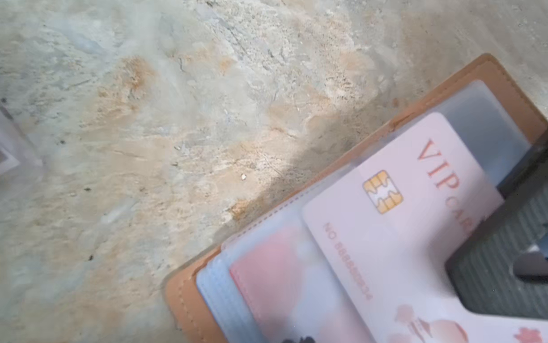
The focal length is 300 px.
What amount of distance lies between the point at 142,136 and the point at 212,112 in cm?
2.6

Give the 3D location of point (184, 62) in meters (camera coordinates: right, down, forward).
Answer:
(-0.035, -0.040, 0.125)

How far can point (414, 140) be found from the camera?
0.286 ft

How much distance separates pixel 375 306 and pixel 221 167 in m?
0.070

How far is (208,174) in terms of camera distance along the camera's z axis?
0.113 metres

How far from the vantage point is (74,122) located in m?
0.108

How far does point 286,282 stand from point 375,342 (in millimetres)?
31

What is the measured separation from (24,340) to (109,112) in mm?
68

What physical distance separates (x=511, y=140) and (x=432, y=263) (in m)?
0.055

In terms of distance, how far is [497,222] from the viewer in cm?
6.9

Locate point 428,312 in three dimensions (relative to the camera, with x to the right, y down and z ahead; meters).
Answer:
(0.043, 0.037, 0.080)

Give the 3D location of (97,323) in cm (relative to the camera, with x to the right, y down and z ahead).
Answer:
(-5.1, 4.1, 9.1)

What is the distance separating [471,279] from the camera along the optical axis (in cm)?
7.0

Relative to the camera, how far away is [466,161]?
83mm

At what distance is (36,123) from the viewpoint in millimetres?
105

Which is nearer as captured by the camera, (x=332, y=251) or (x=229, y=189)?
(x=332, y=251)

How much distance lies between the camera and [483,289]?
68 mm

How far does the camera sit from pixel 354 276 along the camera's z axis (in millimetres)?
87

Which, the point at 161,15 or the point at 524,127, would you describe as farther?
the point at 161,15

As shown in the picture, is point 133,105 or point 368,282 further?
point 133,105
